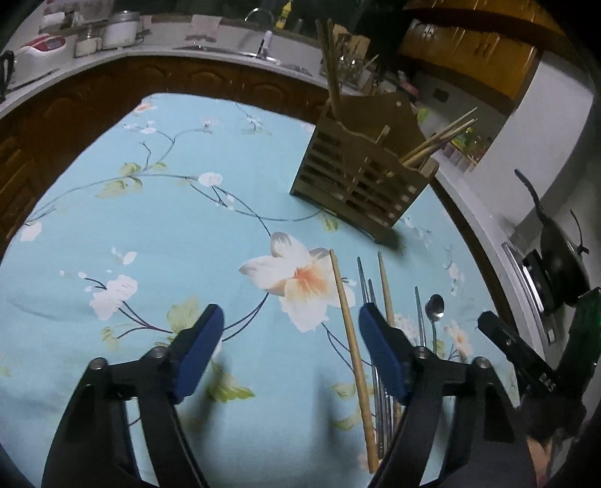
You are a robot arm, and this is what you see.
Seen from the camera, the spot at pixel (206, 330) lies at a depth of 92 mm.
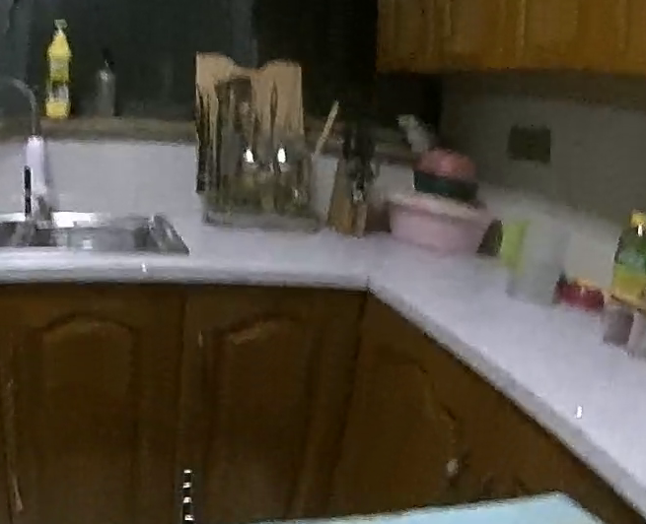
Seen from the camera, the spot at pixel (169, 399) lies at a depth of 1147 mm.
